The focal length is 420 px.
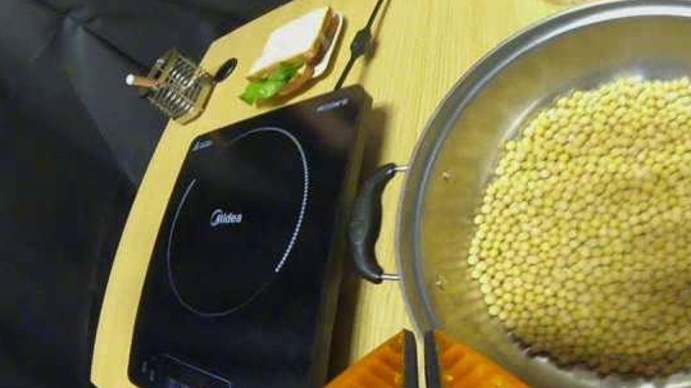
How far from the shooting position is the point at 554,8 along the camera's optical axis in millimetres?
306

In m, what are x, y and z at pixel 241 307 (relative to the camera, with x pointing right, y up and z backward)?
(-0.081, -0.099, -0.297)

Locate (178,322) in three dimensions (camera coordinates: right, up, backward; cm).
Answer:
(-15.4, -13.2, -33.5)

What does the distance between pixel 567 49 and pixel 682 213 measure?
13.6 cm

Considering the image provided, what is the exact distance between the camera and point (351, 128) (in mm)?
312

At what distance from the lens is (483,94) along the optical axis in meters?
0.241

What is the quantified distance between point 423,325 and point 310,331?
8.7 cm

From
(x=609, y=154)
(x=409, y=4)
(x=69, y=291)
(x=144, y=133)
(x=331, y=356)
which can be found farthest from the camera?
(x=144, y=133)

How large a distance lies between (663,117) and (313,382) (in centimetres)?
29.0

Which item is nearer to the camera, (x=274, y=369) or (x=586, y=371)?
(x=586, y=371)

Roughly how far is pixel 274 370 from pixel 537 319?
0.174m

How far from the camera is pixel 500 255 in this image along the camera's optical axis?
235mm

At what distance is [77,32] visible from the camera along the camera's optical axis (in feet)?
2.808

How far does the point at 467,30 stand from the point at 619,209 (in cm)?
25.5

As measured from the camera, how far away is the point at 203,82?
0.602m

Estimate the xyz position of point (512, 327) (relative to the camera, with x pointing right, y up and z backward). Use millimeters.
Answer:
(93, -90, -213)

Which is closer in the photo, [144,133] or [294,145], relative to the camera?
[294,145]

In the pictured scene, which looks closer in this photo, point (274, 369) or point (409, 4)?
point (274, 369)

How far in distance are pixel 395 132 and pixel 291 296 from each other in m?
0.180

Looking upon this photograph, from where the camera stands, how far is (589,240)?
0.202 metres

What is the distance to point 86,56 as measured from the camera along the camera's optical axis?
92.6 cm

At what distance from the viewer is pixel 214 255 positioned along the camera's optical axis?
1.121 ft

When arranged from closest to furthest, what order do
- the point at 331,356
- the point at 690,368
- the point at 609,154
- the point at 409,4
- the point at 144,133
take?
the point at 690,368 → the point at 609,154 → the point at 331,356 → the point at 409,4 → the point at 144,133
